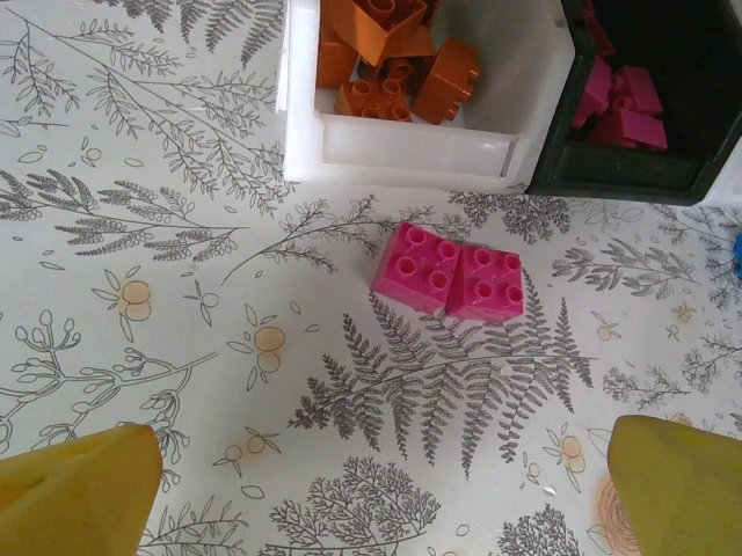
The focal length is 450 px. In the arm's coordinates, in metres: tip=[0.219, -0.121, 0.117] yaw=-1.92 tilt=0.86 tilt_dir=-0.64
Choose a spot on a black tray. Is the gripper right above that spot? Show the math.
Black tray: pixel (615, 180)
Spot straight below the gripper: (303, 448)
Gap right in the picture ~ 0.155 m
Gap up in the picture ~ 0.133 m
Picture right, in the arm's axes = (cos(yaw), sin(yaw)) = (cos(-1.92), sin(-1.92)) = (-0.342, -0.940)
Picture up, in the arm's axes = (-sin(yaw), cos(yaw)) = (0.940, -0.342)
Move = gap right * picture right + gap up * picture up = 0.155 * (-0.342, -0.940) + 0.133 * (0.940, -0.342) = (0.072, -0.191) m
New position = tip + move = (0.219, -0.121) + (0.072, -0.191) = (0.291, -0.312) m
Length of the move = sqrt(0.072**2 + (-0.191)**2) = 0.204 m
Lined up (within 0.02 m)? 0.204 >= 0.02, so no
